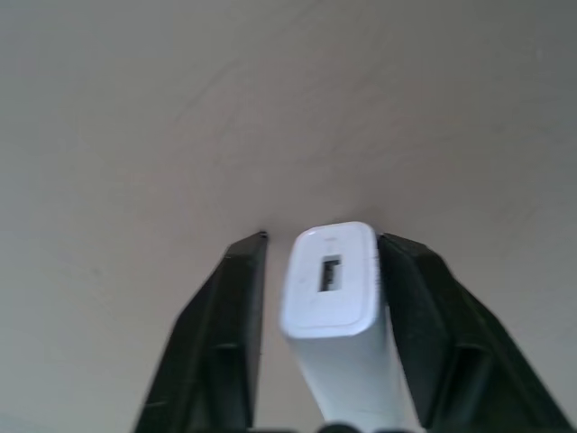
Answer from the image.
**For this image, determine the depth of point column 458, row 103. (in m) A rough figure will do. Tell me briefly.**
Approximately 0.08 metres.

**how far away is point column 160, row 232 from point column 416, row 169
(in m) A rough figure will do. Tell me briefly.**
It comes to 0.07 metres.

**the camera and point column 182, row 336 more than 0.2 metres apart? Write 1 for yes and 0 for no.**
0

**Check whether the distance from the camera to point column 132, row 230 is below 0.08 metres. Write 1 for yes and 0 for no.**
0

**How far are point column 182, row 336 and point column 458, row 103 from each other (m)? A rough figure will do. Tell me briefly.**
About 0.08 metres.

**Can you tell if point column 160, row 232 is closer to the camera than point column 81, row 94? Write 1 for yes and 0 for no.**
0

